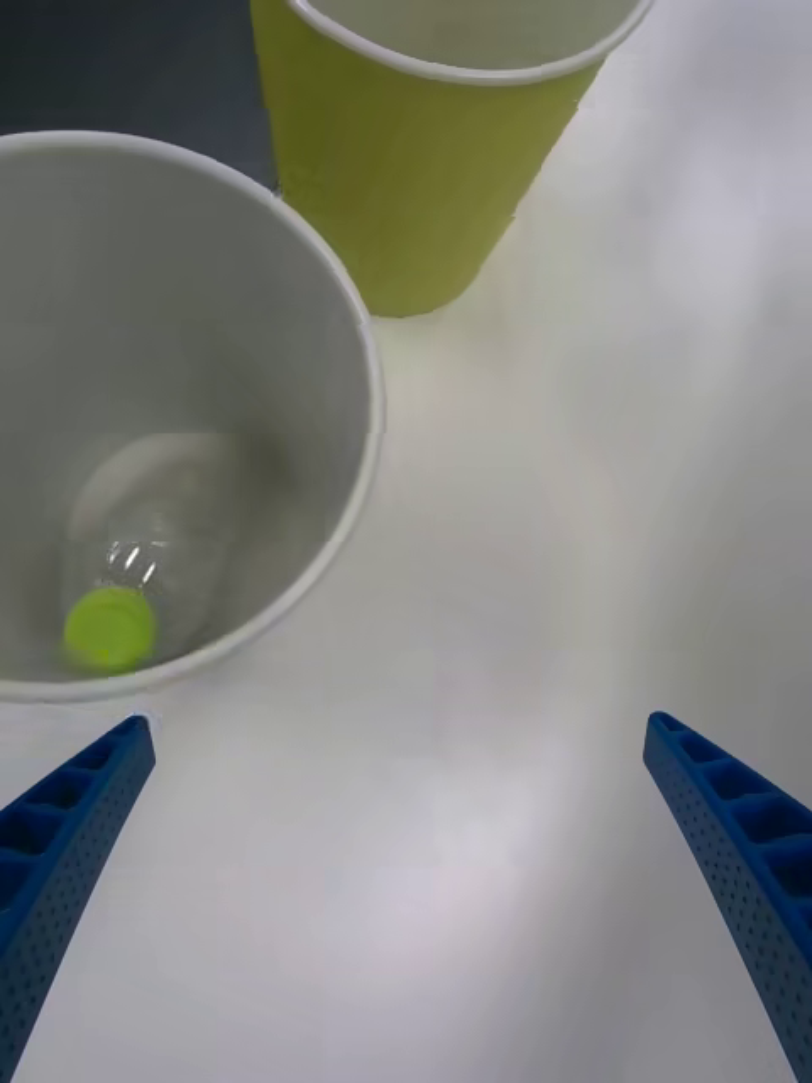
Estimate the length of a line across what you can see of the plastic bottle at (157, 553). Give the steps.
Physical size ≈ 10.1 cm
Edges: (66, 553), (227, 553)
Size in pixels = 227 - 66 = 161 px
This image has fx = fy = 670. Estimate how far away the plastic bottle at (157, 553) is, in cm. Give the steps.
Depth = focal length * physical size / size in pixels = 670 * 10.1 / 161 = 42.0 cm
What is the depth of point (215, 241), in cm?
28.3
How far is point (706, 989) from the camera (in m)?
0.429
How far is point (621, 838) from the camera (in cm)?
44.3
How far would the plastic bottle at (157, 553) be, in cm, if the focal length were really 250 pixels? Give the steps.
Depth = focal length * physical size / size in pixels = 250 * 10.1 / 161 = 15.7 cm
